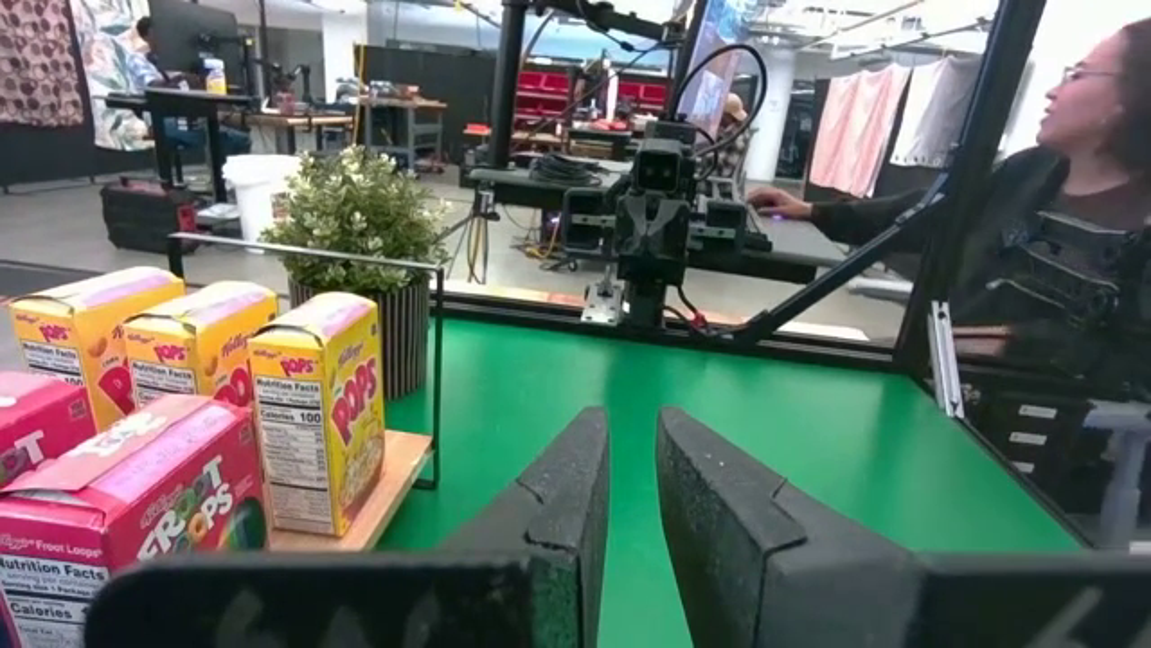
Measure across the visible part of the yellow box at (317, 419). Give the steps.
Physical size ≈ 13.3 cm
Endpoints: (313, 298), (322, 532)
Size in the image = √((322 − 313)² + (532 − 298)²) = 234 px
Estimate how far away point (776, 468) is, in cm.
53.1
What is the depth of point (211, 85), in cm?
357.7
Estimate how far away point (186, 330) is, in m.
0.296
